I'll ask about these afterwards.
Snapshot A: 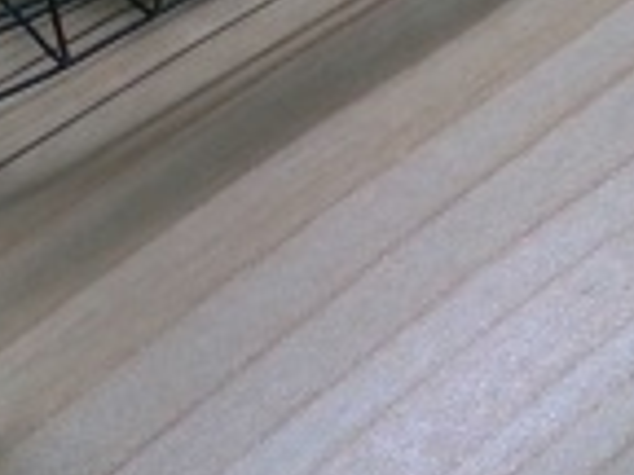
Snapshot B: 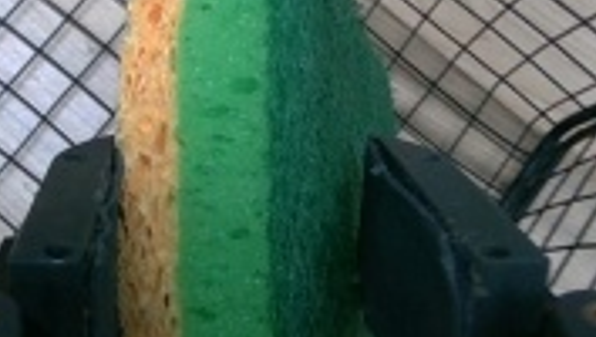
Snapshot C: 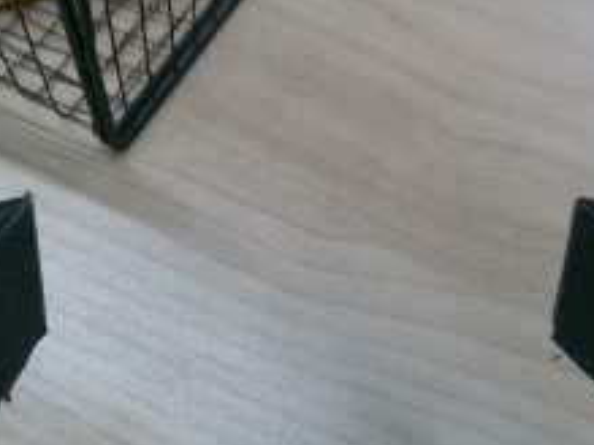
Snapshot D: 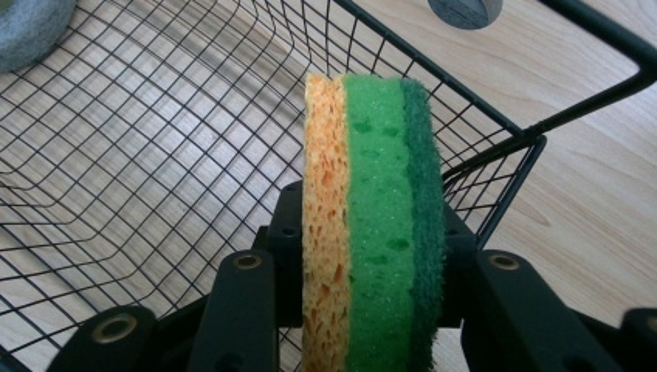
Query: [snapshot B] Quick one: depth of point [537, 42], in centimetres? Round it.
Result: 21 cm.
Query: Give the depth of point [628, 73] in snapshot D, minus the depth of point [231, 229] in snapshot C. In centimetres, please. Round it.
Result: 4 cm.
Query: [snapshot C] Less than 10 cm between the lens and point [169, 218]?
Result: No.
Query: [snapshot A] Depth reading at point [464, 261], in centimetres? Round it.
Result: 12 cm.
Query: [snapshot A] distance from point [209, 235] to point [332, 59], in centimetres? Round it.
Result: 3 cm.
